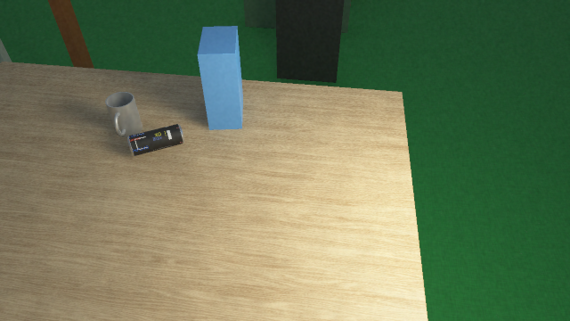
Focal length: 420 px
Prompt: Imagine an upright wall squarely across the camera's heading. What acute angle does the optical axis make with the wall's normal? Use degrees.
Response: 43°.

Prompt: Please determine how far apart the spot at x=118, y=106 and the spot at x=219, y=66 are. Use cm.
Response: 32cm.

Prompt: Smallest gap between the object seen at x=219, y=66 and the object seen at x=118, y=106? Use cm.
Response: 18cm.

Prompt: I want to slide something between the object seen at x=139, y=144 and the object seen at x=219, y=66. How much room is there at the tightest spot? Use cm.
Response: 7cm.

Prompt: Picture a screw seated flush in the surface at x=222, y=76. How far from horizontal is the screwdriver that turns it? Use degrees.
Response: 0°.

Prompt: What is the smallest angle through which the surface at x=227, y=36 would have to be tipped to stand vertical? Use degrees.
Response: 90°.

